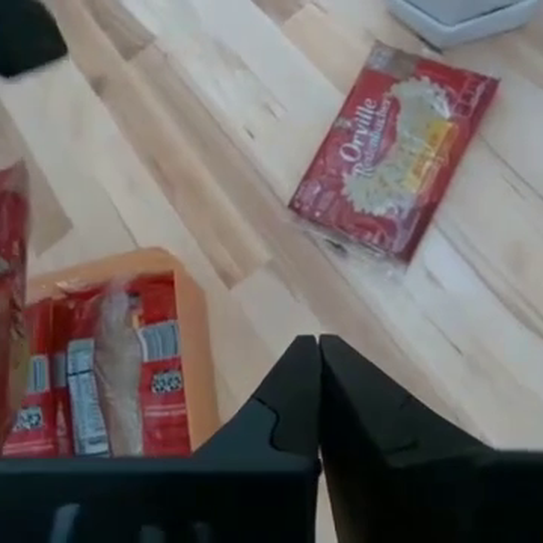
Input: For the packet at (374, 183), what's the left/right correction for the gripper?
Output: Probably 2.7 inches right.
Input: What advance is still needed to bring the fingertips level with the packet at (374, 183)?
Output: Around 11.0 inches forward.
